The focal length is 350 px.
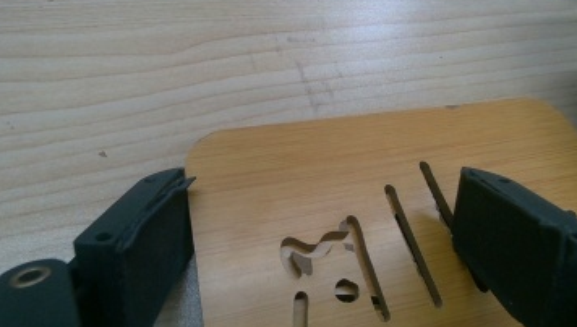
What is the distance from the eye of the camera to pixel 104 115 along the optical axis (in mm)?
122

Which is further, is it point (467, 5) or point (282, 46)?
point (467, 5)

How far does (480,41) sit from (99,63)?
174mm

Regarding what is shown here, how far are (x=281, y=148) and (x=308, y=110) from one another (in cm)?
2.7

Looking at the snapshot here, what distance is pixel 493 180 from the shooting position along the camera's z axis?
82 millimetres

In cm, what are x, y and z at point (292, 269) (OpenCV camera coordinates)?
(0.1, 2.9, 9.7)

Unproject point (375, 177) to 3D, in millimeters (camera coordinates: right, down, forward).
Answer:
(28, 5, 115)

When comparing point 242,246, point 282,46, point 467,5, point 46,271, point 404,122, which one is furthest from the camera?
point 467,5

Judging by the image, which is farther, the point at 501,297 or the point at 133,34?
the point at 133,34

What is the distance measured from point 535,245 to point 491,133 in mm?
60

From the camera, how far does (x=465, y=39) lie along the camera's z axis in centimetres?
17.4

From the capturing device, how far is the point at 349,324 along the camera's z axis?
0.091m

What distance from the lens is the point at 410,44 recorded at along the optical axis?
0.544 feet

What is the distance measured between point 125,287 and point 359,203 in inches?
2.77

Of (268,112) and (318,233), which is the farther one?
(268,112)

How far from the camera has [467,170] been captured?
89 mm

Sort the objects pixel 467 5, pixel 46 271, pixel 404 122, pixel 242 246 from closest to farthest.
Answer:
pixel 46 271 → pixel 242 246 → pixel 404 122 → pixel 467 5

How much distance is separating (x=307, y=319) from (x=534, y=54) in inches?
6.84

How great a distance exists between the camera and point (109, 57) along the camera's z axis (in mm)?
136

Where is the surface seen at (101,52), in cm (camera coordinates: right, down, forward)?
(-7.3, -4.3, 13.7)

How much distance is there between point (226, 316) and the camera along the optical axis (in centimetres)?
8.9

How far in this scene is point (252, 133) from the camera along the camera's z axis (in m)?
0.112

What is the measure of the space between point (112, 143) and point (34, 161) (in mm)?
23
